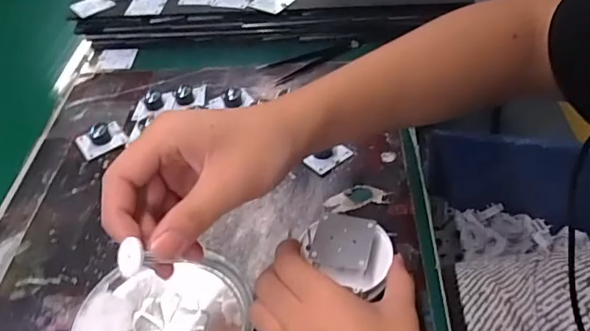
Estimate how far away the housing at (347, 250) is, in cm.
37.2
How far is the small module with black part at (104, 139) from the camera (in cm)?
51.4
